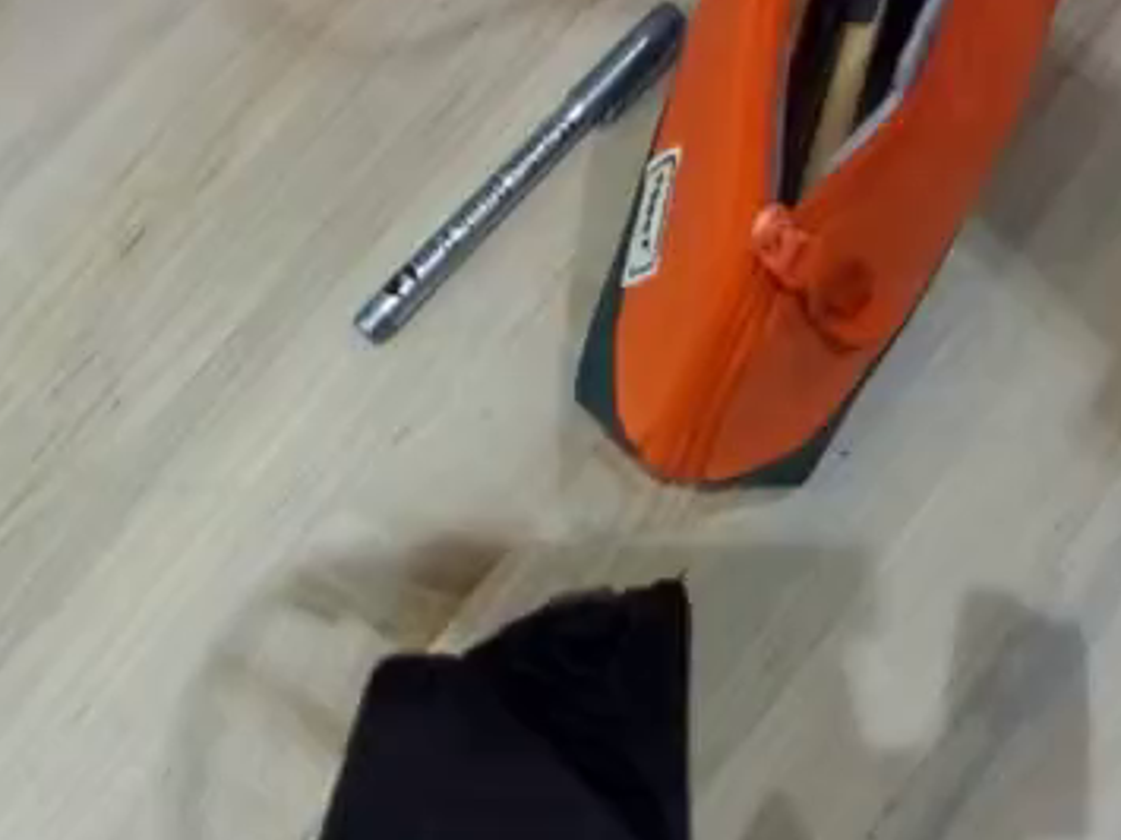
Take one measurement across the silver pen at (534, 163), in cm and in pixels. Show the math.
Real size ≈ 14.4 cm
Edges: (363, 335), (683, 16)
Size in pixels = √((683 - 363)² + (335 - 16)²) = 452 px
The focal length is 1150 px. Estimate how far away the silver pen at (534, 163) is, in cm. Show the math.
Distance = focal length · real size / size in pixels = 1150 · 14.4 / 452 = 36.6 cm
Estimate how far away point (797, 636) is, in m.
0.35
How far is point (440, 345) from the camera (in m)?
0.35
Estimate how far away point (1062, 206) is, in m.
0.38
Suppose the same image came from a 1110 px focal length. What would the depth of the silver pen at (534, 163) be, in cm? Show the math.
Distance = focal length · real size / size in pixels = 1110 · 14.4 / 452 = 35.4 cm
